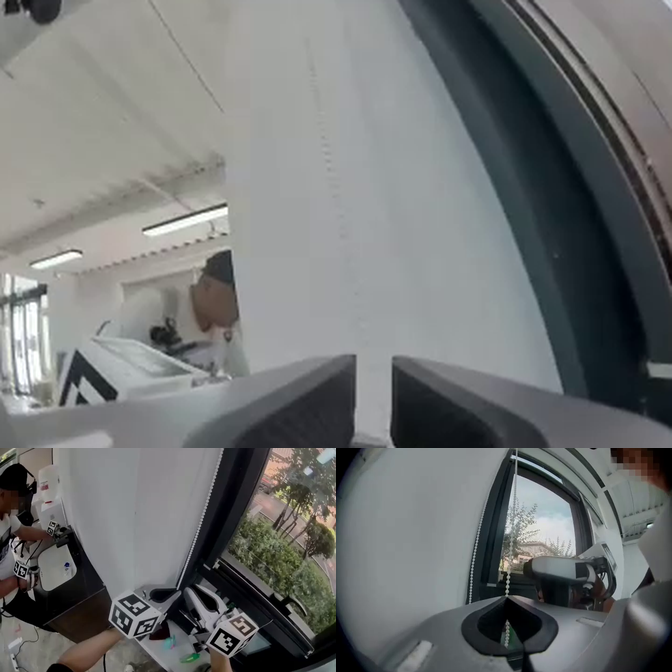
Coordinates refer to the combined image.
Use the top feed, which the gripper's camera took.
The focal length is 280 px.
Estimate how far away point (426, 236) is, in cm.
22.7
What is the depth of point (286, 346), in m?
0.20
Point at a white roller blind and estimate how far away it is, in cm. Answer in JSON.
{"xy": [351, 126], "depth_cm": 25.9}
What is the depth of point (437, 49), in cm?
26.7
